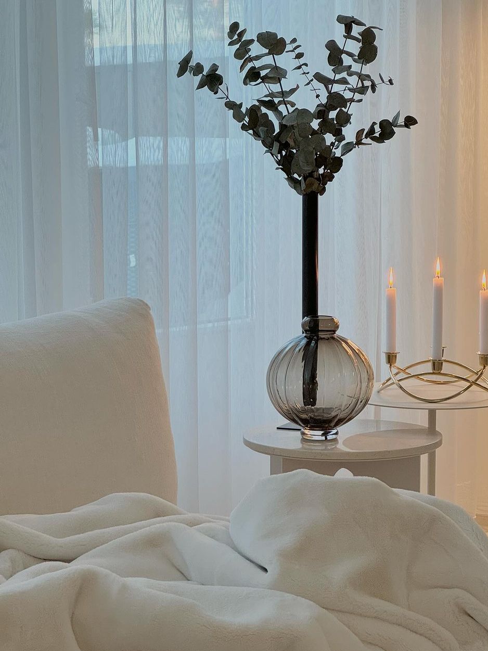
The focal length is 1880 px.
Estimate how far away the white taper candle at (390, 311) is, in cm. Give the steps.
Edge pixels: (389, 268), (390, 353)
Real size ≈ 18.5 cm
Apparent size = √((390 - 389)² + (353 - 268)²) = 85 px
Depth = focal length · real size / apparent size = 1880 · 18.5 / 85 = 409.2 cm
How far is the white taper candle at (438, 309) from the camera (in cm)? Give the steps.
Edge pixels: (437, 258), (437, 360)
Real size ≈ 21.8 cm
Apparent size = 360 - 258 = 102 px
Depth = focal length · real size / apparent size = 1880 · 21.8 / 102 = 401.8 cm
